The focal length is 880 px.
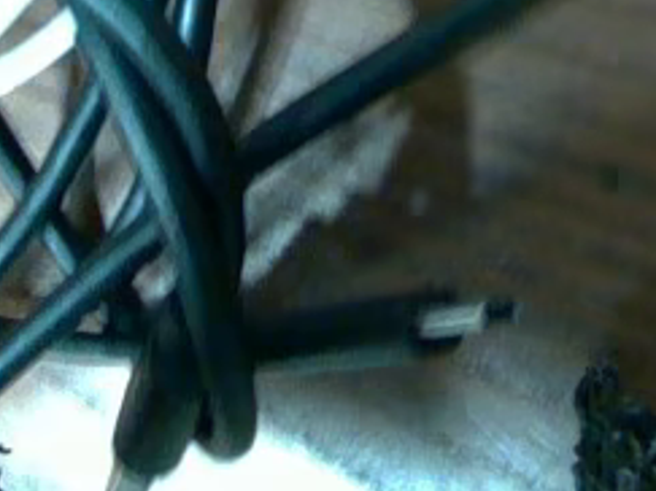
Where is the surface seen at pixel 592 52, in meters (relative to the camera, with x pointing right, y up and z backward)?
(0.028, 0.021, -0.094)

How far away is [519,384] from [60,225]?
6.2 centimetres

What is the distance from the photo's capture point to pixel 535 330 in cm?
10.2

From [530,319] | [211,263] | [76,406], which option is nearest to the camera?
[211,263]

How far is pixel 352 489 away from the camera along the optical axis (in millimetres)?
114

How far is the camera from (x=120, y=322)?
0.12m

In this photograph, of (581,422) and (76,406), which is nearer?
(581,422)

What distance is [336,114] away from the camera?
0.333 ft

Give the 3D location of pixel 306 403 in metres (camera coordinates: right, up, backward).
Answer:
(-0.003, -0.020, -0.113)

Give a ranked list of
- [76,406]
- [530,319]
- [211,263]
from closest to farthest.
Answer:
[211,263]
[530,319]
[76,406]

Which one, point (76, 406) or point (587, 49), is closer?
point (587, 49)

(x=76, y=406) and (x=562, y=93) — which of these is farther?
(x=76, y=406)

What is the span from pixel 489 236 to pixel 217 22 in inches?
1.66

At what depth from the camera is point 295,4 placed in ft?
0.34

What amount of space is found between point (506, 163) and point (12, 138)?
0.07m

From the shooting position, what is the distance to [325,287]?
4.30 inches

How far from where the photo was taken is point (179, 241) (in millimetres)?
79

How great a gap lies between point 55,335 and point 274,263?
29 millimetres

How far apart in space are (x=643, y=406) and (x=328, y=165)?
1.73 inches

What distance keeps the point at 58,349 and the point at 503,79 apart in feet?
0.22

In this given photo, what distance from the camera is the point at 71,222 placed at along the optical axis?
11.9cm

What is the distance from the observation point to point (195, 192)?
0.08 meters

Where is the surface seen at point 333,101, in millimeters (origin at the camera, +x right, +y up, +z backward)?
(0, 17, -101)
